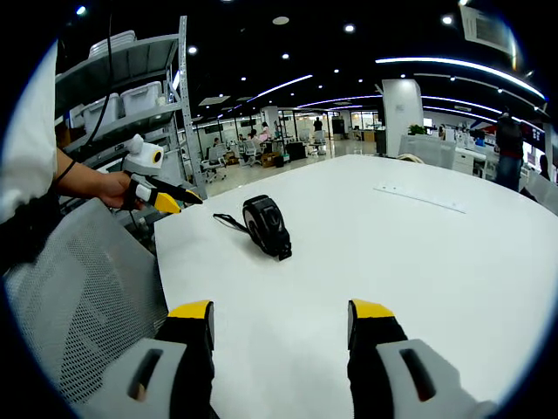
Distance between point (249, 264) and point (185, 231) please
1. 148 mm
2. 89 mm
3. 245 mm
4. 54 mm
3
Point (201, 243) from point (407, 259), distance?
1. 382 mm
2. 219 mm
1
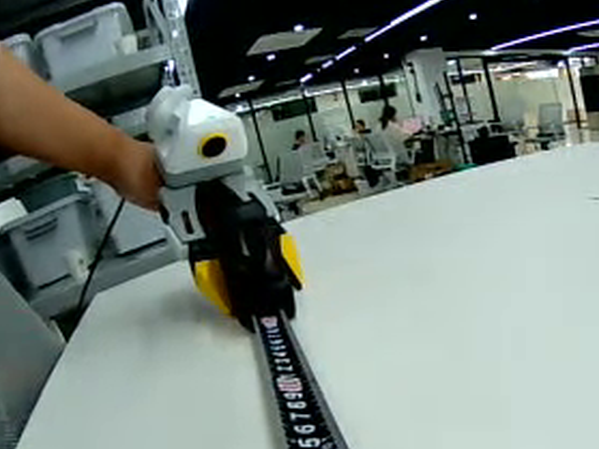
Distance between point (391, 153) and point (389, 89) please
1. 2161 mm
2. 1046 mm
2
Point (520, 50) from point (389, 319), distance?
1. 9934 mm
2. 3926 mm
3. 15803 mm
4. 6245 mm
4
